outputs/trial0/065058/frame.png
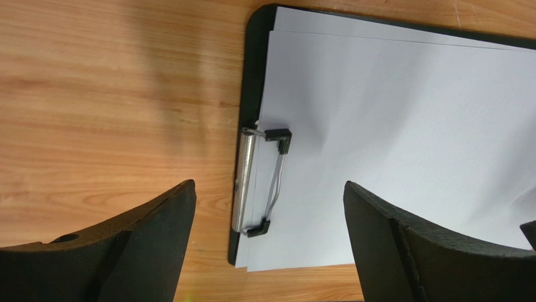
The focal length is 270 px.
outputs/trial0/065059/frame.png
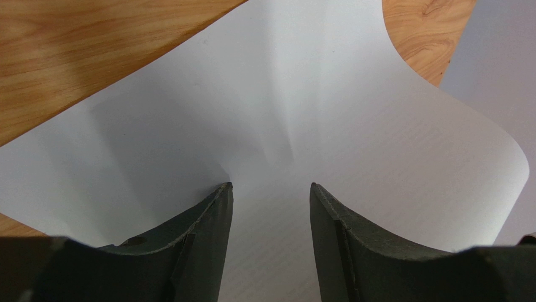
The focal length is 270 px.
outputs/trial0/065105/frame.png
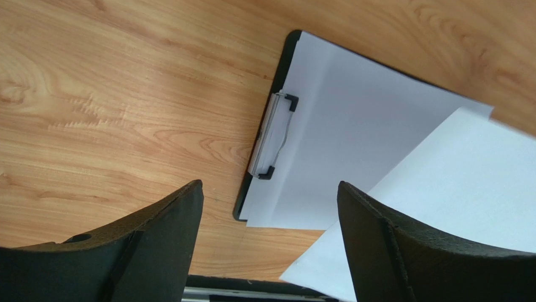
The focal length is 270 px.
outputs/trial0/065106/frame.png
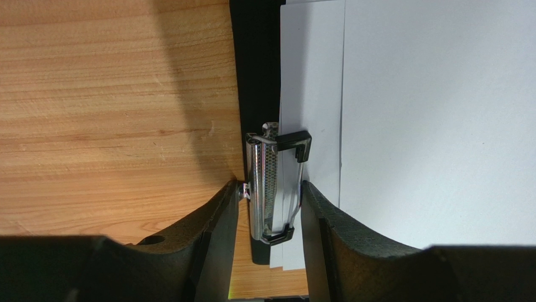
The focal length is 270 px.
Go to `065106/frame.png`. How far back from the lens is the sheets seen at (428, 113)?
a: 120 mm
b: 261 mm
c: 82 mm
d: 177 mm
a

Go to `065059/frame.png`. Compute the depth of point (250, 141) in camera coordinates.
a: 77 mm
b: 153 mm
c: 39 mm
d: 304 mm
b

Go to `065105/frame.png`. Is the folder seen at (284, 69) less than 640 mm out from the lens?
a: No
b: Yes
b

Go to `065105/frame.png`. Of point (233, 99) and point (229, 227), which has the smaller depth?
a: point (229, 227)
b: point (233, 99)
b

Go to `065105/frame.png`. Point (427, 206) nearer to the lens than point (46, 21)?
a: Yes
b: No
b

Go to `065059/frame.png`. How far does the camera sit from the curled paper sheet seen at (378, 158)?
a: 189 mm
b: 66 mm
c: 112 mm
a

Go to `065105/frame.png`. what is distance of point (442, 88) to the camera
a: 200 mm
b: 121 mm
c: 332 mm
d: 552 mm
c

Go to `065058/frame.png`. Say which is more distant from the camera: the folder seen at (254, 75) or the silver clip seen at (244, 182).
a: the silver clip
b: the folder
a

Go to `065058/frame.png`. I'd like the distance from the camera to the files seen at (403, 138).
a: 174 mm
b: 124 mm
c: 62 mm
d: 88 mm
a

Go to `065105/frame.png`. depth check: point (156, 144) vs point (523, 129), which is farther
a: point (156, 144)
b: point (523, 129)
b

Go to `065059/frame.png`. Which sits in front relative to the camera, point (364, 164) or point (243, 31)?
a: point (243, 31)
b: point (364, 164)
a

